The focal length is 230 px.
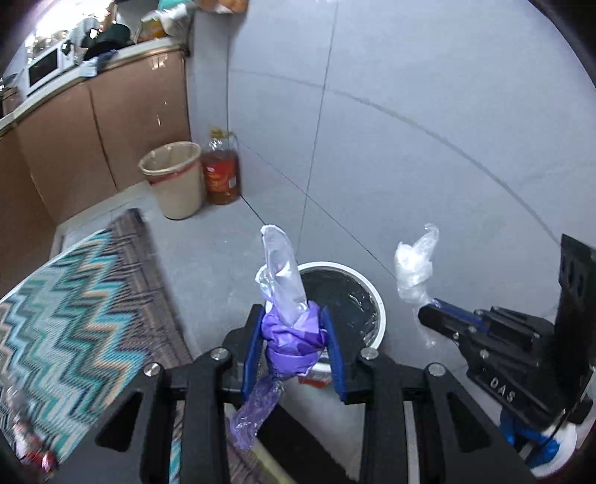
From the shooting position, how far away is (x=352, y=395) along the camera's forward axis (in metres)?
0.06

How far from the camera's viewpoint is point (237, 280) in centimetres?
78.7

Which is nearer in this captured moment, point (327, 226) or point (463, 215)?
point (463, 215)

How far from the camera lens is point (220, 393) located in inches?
2.39

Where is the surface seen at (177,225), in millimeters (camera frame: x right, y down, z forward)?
(-522, -113, 920)

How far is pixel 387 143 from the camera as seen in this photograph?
1.161ft

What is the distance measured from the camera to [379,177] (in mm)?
406

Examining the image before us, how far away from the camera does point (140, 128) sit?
2.552 feet

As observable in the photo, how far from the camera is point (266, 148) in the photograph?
2.335ft

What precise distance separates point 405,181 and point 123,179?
1.22m

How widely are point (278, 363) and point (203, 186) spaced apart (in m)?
1.00

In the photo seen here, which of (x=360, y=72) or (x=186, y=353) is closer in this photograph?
(x=186, y=353)

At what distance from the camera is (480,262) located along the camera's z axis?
11.22 inches

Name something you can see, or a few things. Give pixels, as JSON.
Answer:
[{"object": "rug", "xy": [74, 324]}]

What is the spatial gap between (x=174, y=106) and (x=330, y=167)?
873 millimetres

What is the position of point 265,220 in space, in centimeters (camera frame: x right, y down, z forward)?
(-12.4, -12.9, 95.7)

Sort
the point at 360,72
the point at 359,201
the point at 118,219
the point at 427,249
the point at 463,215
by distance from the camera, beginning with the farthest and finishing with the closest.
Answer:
the point at 359,201 → the point at 360,72 → the point at 463,215 → the point at 118,219 → the point at 427,249

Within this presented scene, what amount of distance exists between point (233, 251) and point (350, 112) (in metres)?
0.66
